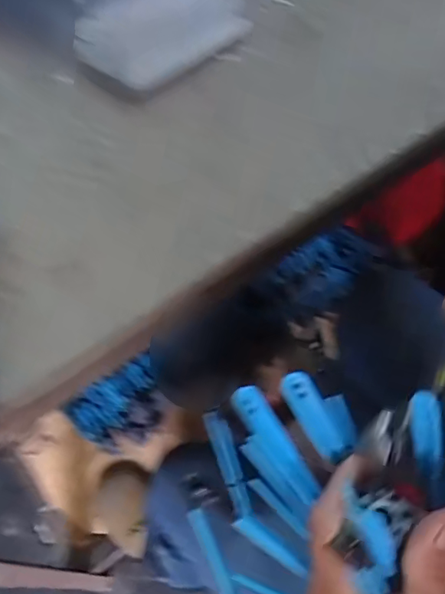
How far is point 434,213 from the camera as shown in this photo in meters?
0.82

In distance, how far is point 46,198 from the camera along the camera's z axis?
1.183ft

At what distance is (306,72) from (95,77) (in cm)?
16.0

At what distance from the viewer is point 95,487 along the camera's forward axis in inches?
32.95

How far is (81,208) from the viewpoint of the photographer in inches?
13.88

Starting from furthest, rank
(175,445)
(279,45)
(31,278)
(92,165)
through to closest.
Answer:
(175,445) > (279,45) > (92,165) > (31,278)

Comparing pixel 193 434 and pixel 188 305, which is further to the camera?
pixel 193 434

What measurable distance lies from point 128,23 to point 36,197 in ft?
0.55

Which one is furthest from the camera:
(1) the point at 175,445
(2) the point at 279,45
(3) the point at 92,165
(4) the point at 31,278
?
(1) the point at 175,445

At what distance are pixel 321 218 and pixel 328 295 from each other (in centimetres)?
53.6

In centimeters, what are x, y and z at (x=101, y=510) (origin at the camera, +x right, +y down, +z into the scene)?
(-18.8, 33.2, 83.2)

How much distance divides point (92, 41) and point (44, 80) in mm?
46

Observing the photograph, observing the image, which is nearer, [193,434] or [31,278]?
[31,278]

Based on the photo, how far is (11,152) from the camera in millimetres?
380

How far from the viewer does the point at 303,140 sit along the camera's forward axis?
372 millimetres

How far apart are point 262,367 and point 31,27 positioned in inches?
24.05

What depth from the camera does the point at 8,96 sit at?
0.41 metres

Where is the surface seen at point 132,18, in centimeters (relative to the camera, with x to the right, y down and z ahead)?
(-7.1, -21.8, 43.1)

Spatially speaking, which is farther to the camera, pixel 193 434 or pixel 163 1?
pixel 193 434

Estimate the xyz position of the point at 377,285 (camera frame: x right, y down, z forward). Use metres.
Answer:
(0.164, -0.012, 0.564)

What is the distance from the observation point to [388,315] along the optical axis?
1.860ft

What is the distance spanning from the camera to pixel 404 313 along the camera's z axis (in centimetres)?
56.2

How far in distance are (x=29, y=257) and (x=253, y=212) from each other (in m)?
0.14
